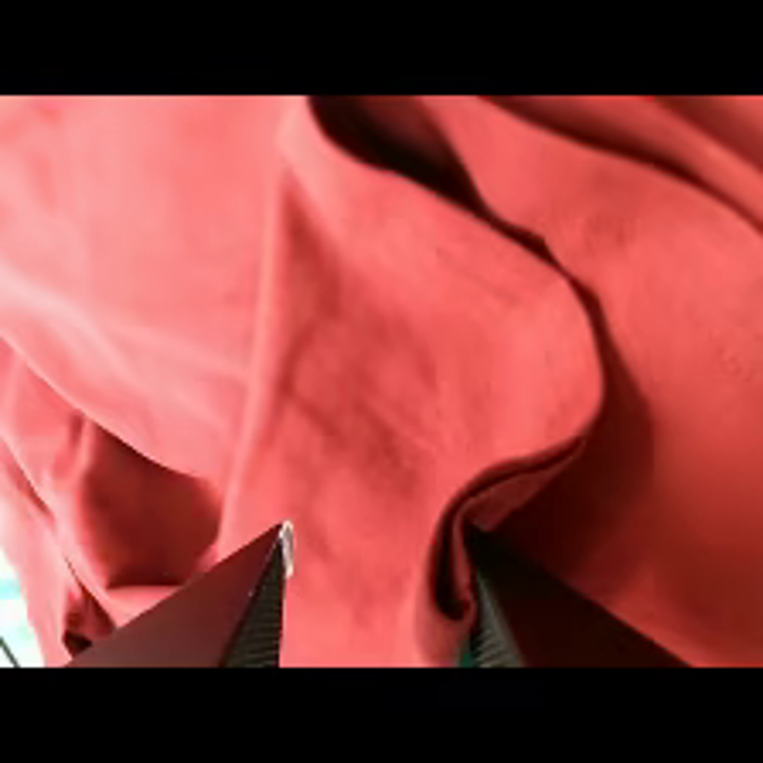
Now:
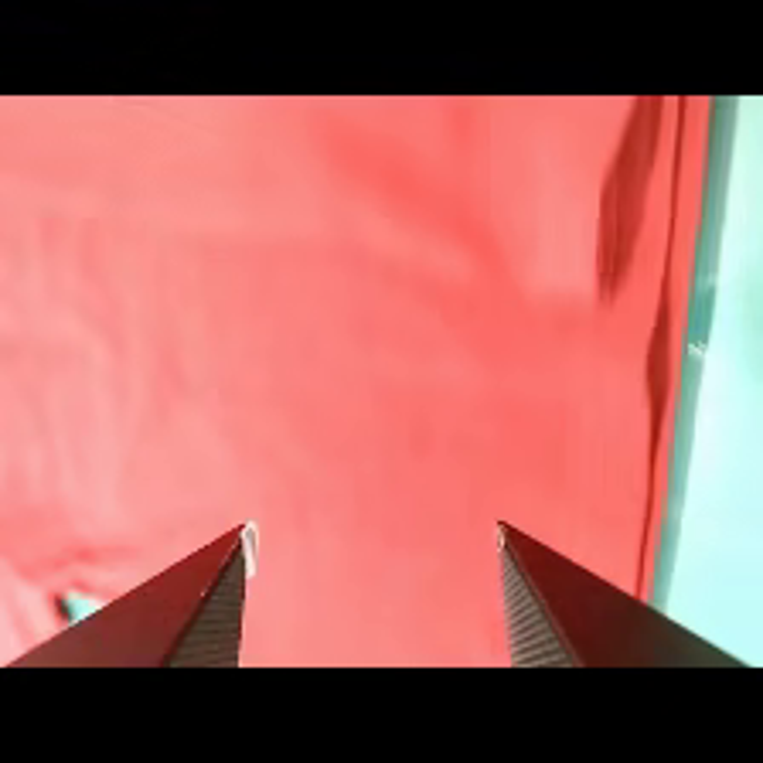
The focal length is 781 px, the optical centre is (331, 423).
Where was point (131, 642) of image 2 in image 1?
on the gripper
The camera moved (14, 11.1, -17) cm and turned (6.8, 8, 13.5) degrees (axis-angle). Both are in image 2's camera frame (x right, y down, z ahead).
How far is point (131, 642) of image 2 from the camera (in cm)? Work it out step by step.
Same point in image 1: it moves with the camera, so can't triangulate
Depth ≈ 11.0 cm
